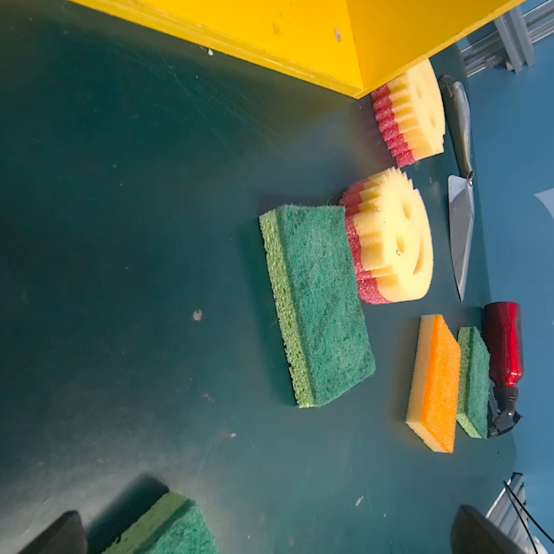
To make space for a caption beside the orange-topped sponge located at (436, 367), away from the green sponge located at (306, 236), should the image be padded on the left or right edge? right
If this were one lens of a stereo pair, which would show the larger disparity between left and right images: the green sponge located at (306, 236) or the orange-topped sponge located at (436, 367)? the green sponge
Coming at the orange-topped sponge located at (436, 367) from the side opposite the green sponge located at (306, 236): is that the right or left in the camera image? right
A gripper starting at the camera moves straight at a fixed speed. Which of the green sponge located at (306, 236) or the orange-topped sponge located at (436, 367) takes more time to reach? the orange-topped sponge
